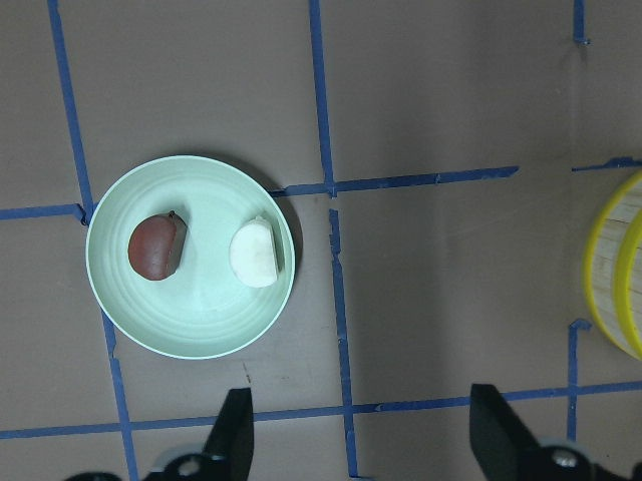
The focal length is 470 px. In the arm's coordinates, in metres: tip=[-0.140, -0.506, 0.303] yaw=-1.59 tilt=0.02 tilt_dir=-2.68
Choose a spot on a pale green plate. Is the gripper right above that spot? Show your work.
Pale green plate: pixel (195, 315)
Going straight down, the gripper lands at: (335, 259)
Gap right in the image ≈ -0.144 m
Gap up in the image ≈ -0.055 m
Image right, in the arm's axes = (cos(yaw), sin(yaw)) = (cos(-1.59), sin(-1.59)) = (-0.019, -1.000)
Image up, in the arm's axes = (-sin(yaw), cos(yaw)) = (1.000, -0.019)
Move = gap right * image right + gap up * image up = -0.144 * (-0.019, -1.000) + (-0.055) * (1.000, -0.019) = (-0.052, 0.145) m
New position = tip + move = (-0.140, -0.506) + (-0.052, 0.145) = (-0.192, -0.361) m
Distance to move = sqrt((-0.052)^2 + 0.145^2) = 0.154 m
Lined up (within 0.02 m)? 0.154 >= 0.02, so no
